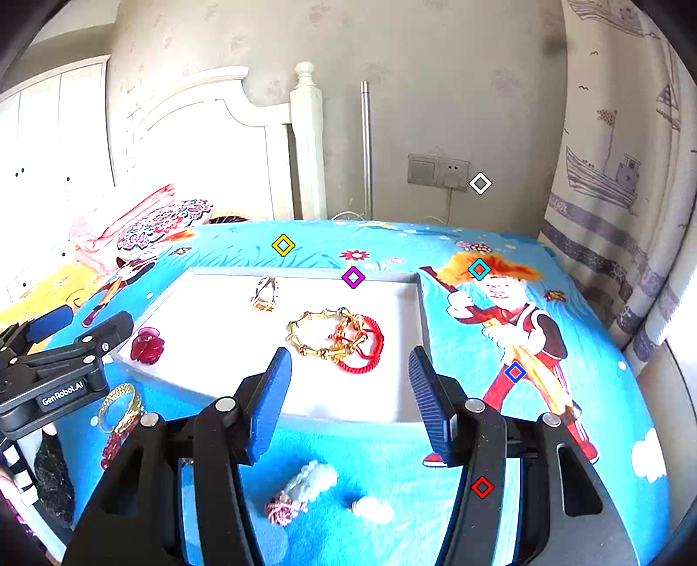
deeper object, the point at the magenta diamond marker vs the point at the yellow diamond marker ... the point at the yellow diamond marker
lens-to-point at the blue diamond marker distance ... 7.9 inches
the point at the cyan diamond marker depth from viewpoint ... 13.6 inches
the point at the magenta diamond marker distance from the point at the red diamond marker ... 10.2 inches
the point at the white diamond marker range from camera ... 25.8 inches
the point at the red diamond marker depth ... 1.7 inches
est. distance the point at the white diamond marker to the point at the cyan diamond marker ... 17.8 inches
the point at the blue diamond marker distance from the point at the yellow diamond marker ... 14.8 inches
